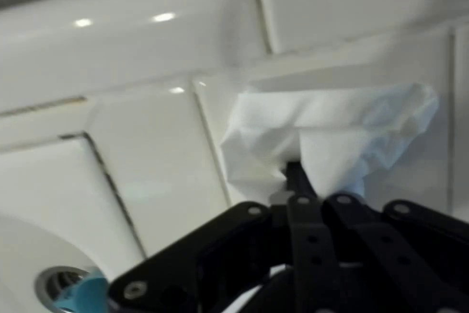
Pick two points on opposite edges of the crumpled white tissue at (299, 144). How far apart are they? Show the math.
Physical size ≈ 8.6 cm
Endpoints: (221, 149), (413, 139)
Size in pixels = √((413 - 221)² + (149 - 139)²) = 192 px
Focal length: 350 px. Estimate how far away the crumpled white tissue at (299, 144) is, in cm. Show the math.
Depth = focal length · physical size / size in pixels = 350 · 8.6 / 192 = 15.7 cm
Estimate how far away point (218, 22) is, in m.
0.142
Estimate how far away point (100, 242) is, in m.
0.201
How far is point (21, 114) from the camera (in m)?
0.168
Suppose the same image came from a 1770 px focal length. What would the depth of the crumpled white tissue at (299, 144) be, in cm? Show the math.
Depth = focal length · physical size / size in pixels = 1770 · 8.6 / 192 = 79.3 cm
